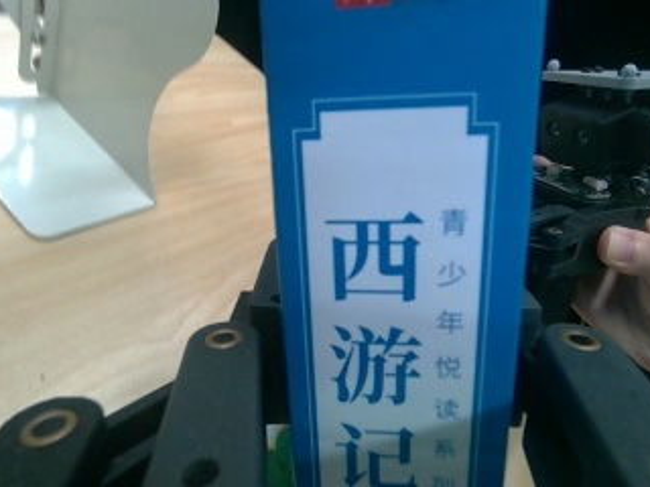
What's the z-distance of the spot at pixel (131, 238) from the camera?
29.5 centimetres

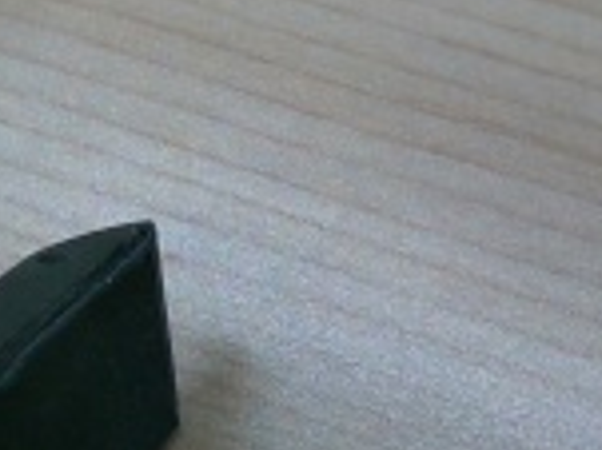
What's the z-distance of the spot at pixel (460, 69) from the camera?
11.5 centimetres

